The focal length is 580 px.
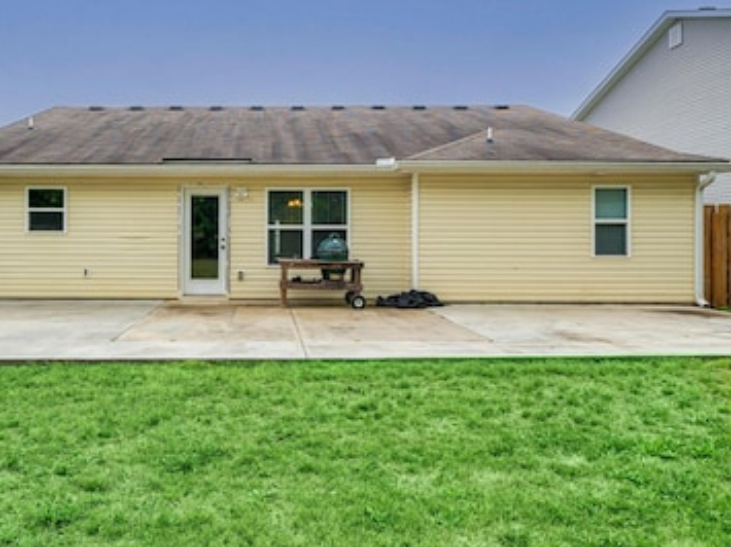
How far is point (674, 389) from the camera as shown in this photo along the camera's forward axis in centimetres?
470

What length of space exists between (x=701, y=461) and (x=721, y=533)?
84 centimetres

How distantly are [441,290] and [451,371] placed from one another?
5.47 m

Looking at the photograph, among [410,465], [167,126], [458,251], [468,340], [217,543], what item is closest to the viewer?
[217,543]

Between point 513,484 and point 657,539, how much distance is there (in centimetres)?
68

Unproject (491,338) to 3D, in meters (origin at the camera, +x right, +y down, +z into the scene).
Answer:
(1.40, 0.72, 6.74)

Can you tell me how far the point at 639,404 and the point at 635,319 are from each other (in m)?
4.62

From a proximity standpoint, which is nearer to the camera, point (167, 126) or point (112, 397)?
point (112, 397)

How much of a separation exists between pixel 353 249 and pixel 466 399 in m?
6.65

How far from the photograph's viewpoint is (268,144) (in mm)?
11474

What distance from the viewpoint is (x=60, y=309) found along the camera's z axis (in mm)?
9086

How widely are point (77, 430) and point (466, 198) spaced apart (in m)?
8.13

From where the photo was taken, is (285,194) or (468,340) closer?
(468,340)

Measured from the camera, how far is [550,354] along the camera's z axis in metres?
5.66

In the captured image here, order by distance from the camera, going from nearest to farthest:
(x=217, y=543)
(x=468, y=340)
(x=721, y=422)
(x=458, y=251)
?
1. (x=217, y=543)
2. (x=721, y=422)
3. (x=468, y=340)
4. (x=458, y=251)

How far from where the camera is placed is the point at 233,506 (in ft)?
8.94

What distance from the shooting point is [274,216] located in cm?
1065

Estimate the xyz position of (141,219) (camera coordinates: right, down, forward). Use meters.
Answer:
(-4.24, -1.04, 10.43)

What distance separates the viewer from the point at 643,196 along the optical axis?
10.8 metres

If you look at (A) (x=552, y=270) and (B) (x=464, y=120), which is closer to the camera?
(A) (x=552, y=270)

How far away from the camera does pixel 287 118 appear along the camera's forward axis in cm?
1393

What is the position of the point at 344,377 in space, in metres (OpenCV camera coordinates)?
(-0.19, 0.85, 4.82)

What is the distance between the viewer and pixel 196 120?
528 inches
